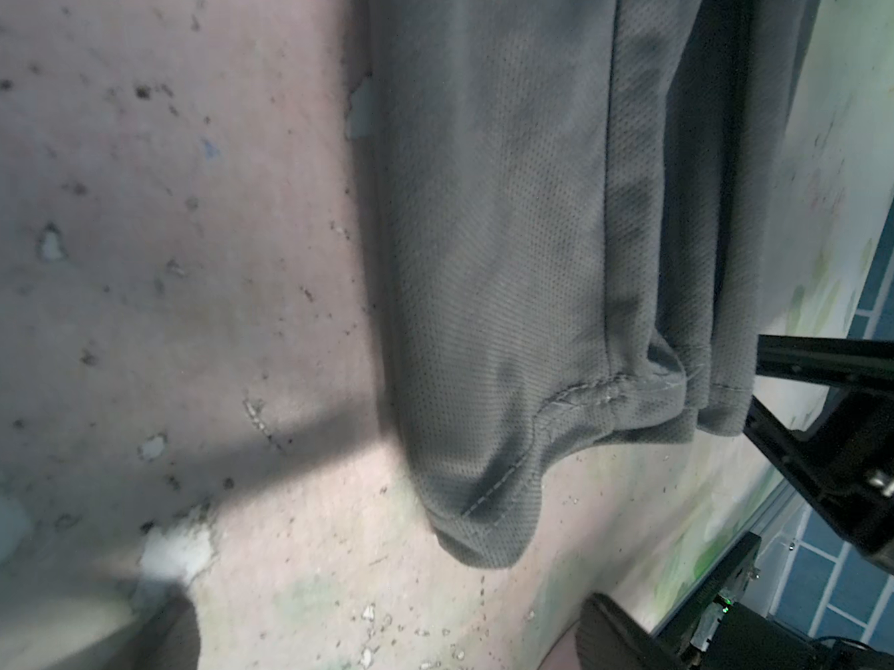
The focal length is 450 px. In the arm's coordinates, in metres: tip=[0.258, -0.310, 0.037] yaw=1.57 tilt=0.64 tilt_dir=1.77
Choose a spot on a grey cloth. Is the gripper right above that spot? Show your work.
Grey cloth: at (586, 51)
Spot straight below the gripper: (318, 534)
Offset right in the image ≈ 0.062 m
Offset up in the image ≈ 0.105 m
Image right, in the arm's axes = (cos(yaw), sin(yaw)) = (cos(1.57), sin(1.57)) = (0.001, 1.000)
Image up, in the arm's axes = (-sin(yaw), cos(yaw)) = (-1.000, 0.001)
Move = offset right × image right + offset up × image up = 0.062 × (0.001, 1.000) + 0.105 × (-1.000, 0.001) = (-0.105, 0.062) m
Target = tip + move = (0.258, -0.310) + (-0.105, 0.062) = (0.153, -0.248) m
Distance to move = √((-0.105)² + 0.062²) = 0.122 m
Lined up (within 0.02 m)? 0.122 ≥ 0.02, so no
